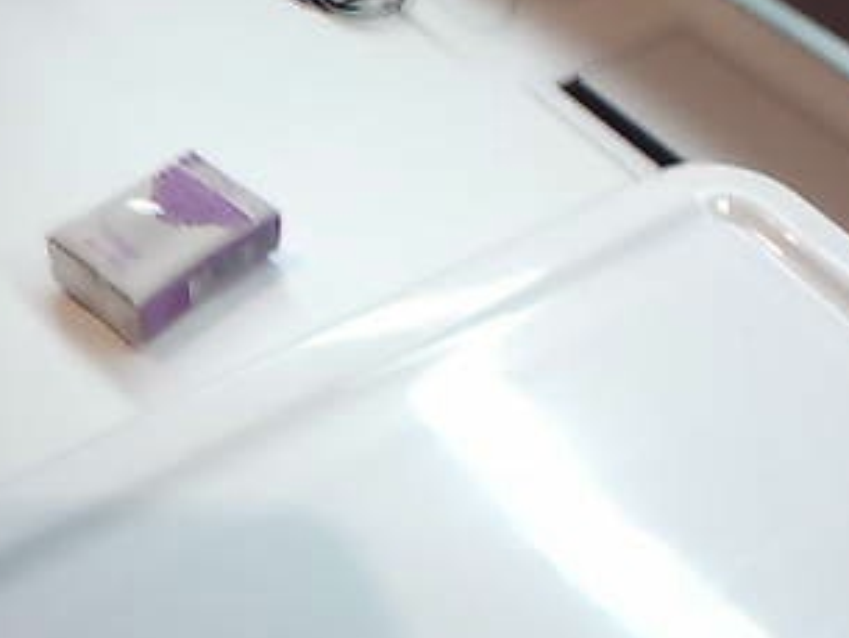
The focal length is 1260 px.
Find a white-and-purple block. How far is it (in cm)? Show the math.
Position in the image: (168, 243)
Edges: (80, 302), (244, 187)
Size in the image = sqrt((244 - 80)^2 + (302 - 187)^2) = 200 px
Real size: about 7.8 cm
Distance = focal length * real size / size in the image = 1260 * 7.8 / 200 = 49.1 cm
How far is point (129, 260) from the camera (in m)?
0.483
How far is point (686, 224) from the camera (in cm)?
20.1
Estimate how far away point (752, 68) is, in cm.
66.2
